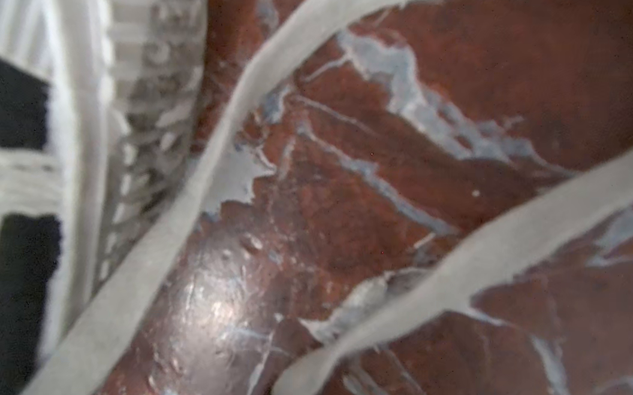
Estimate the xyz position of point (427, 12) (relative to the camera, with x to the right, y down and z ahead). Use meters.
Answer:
(0.019, -0.030, 0.074)

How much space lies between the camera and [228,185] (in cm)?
8.4

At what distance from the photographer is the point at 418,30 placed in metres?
0.07

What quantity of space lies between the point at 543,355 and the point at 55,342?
0.09 meters

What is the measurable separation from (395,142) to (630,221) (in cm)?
4.3

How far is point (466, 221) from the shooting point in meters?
0.08

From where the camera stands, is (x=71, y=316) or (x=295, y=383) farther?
(x=295, y=383)

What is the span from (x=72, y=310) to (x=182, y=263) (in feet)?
0.11

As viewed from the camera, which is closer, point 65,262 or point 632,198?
point 65,262

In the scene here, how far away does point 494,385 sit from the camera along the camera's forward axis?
8.9 cm

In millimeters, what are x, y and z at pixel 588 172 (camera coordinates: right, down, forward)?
(47, -4, 78)

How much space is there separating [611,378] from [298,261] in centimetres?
6.4

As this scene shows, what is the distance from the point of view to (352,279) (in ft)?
0.28

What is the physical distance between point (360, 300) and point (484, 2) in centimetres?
5.7

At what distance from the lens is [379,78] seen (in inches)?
3.02

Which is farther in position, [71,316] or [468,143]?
[468,143]

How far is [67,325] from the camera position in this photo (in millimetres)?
57

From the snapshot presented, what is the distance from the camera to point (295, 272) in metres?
0.09

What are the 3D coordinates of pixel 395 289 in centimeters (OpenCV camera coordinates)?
(1.6, 1.8, 8.6)

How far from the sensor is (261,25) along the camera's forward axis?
0.08 meters

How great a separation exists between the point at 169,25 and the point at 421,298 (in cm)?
6.7
